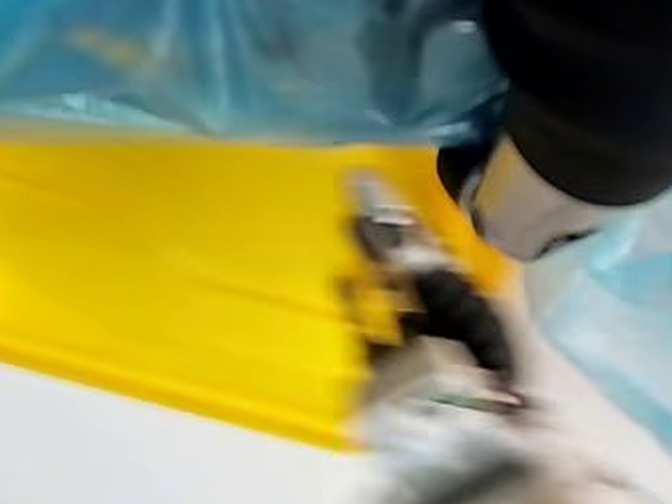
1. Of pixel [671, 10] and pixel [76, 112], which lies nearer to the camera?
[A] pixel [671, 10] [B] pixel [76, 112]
A
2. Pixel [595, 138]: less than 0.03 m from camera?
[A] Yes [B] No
B
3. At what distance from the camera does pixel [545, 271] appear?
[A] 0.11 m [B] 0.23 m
B
